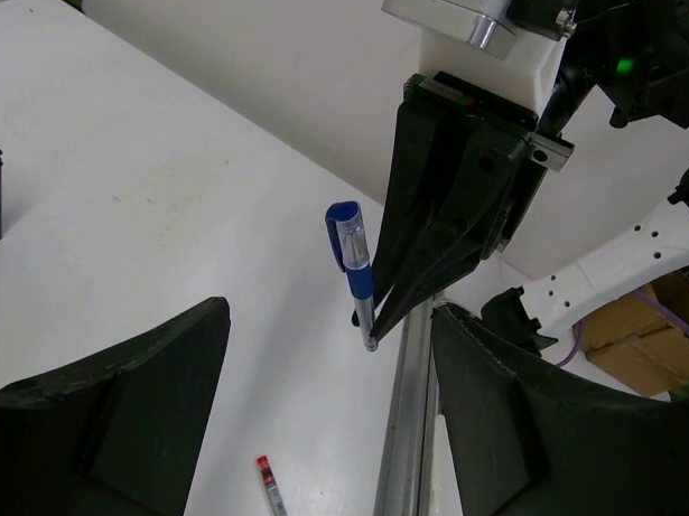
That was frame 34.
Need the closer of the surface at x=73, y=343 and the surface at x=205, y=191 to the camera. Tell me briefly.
I'd say the surface at x=73, y=343.
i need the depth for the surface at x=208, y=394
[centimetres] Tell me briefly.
Estimated at 12.9 centimeters.
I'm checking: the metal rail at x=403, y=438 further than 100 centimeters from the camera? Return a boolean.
False
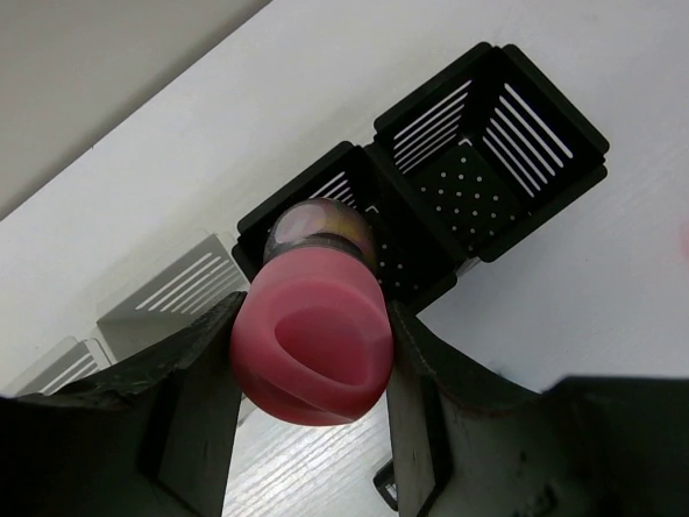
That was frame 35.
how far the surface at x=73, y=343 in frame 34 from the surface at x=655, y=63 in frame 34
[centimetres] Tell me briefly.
Somewhere around 47.2 centimeters.
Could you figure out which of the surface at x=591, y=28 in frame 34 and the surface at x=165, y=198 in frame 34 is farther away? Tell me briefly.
The surface at x=165, y=198 in frame 34 sits farther back.
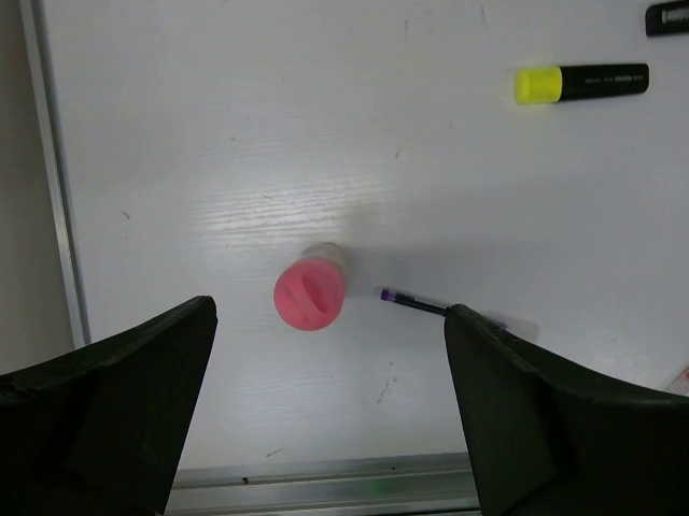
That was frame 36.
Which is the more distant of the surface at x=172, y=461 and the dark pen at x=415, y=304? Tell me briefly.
Farther: the dark pen at x=415, y=304
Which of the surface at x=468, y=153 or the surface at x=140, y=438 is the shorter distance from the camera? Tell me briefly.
The surface at x=140, y=438 sits closer.
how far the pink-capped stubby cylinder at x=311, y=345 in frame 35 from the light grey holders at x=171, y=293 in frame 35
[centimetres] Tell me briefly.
Roughly 16.4 centimeters.
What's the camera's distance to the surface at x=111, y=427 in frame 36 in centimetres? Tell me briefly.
The depth is 8.5 centimeters.
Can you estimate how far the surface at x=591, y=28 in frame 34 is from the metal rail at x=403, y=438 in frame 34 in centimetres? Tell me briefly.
They're about 44.5 centimeters apart.
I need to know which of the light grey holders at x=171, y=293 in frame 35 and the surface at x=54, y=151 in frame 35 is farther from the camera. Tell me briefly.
I'd go with the surface at x=54, y=151 in frame 35.
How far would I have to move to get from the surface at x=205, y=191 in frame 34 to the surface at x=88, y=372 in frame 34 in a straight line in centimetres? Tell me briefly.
Roughly 53.3 centimeters in a straight line.
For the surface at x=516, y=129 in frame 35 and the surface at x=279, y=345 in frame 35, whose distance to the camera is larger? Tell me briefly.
The surface at x=516, y=129 in frame 35 sits farther back.
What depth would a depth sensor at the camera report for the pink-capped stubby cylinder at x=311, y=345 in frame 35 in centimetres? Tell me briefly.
The depth is 11.4 centimeters.
